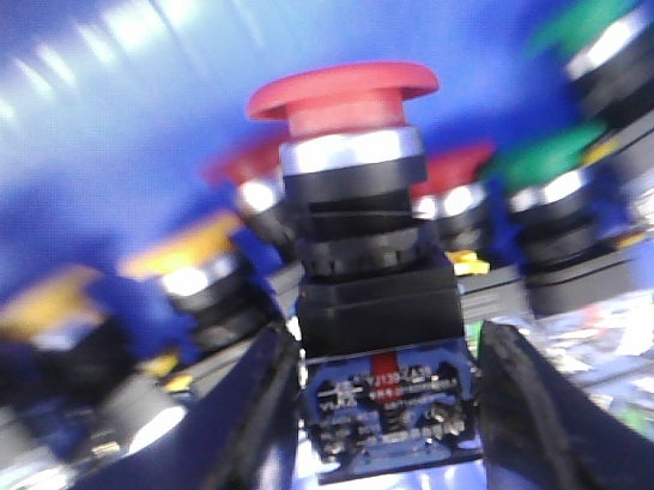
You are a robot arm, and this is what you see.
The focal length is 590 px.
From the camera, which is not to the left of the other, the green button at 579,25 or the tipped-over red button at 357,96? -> the green button
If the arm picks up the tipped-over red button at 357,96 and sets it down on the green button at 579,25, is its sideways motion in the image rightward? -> yes
